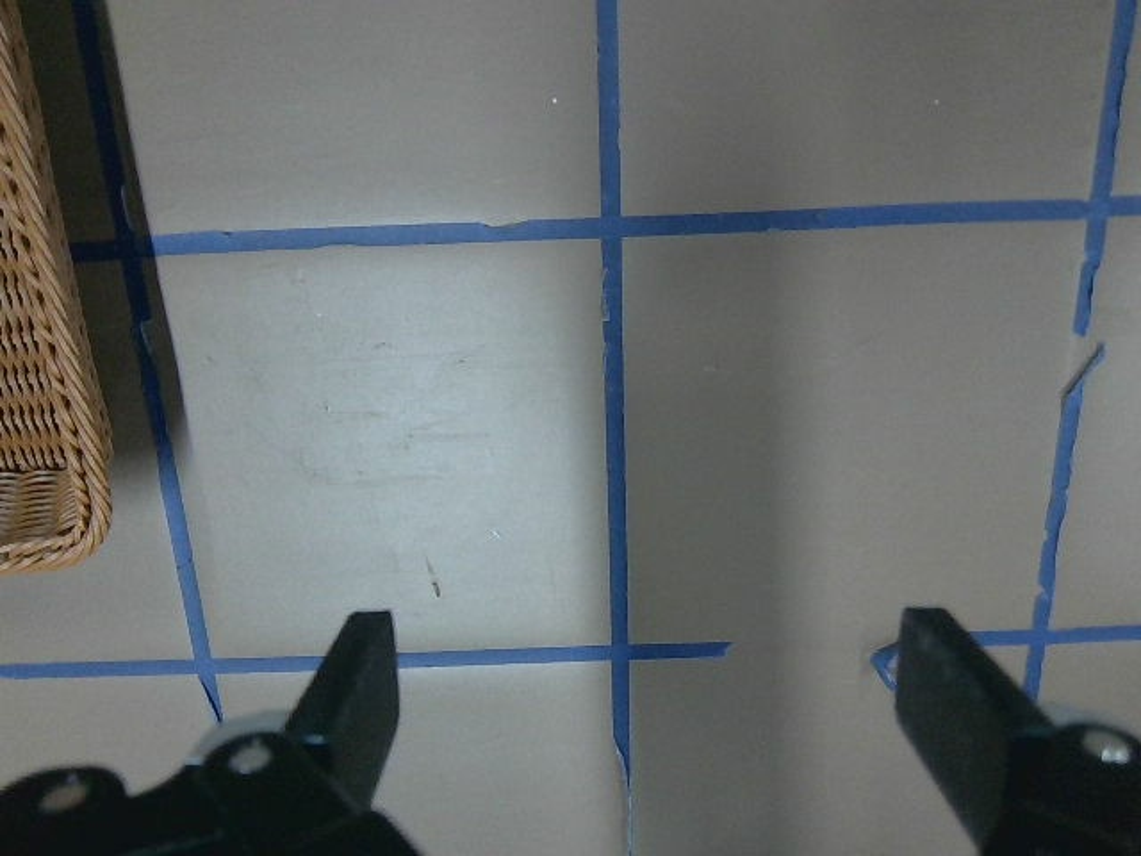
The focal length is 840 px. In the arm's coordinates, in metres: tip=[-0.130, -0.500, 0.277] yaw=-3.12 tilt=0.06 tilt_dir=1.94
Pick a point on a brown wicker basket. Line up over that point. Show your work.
Brown wicker basket: at (54, 414)
Where the gripper would land: (607, 357)
Offset right in the image ≈ -0.275 m
Offset up in the image ≈ -0.020 m
Image right, in the arm's axes = (cos(yaw), sin(yaw)) = (cos(-3.12), sin(-3.12)) = (-1.000, -0.022)
Image up, in the arm's axes = (-sin(yaw), cos(yaw)) = (0.022, -1.000)
Move = offset right × image right + offset up × image up = -0.275 × (-1.000, -0.022) + (-0.020) × (0.022, -1.000) = (0.275, 0.026) m
New position = tip + move = (-0.130, -0.500) + (0.275, 0.026) = (0.145, -0.474) m
Distance to move = √(0.275² + 0.026²) = 0.276 m
Lined up to begin with (within 0.02 m)? 0.276 ≥ 0.02, so no
